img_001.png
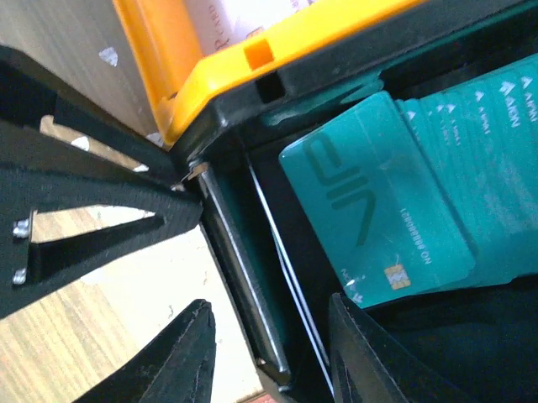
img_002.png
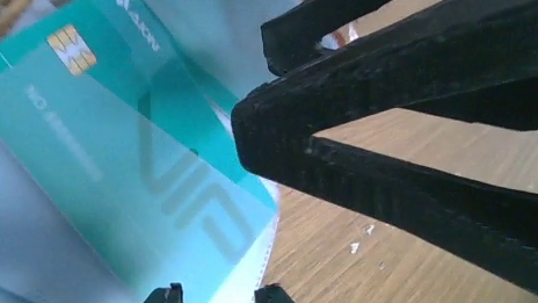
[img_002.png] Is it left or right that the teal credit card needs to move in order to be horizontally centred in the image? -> right
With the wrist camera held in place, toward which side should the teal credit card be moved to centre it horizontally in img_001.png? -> left
